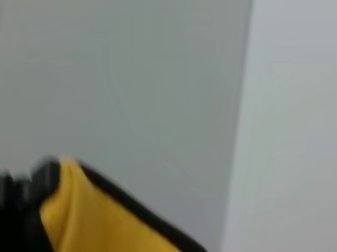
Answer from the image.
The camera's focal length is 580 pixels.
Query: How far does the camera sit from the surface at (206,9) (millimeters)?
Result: 906mm.
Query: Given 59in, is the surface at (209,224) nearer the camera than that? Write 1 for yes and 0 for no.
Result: 1
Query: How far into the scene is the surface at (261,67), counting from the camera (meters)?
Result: 0.876m.
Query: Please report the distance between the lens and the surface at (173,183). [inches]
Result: 33.3in.
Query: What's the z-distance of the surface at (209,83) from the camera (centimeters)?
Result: 89.6cm.
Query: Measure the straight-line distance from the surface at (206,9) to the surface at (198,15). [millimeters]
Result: 20mm.
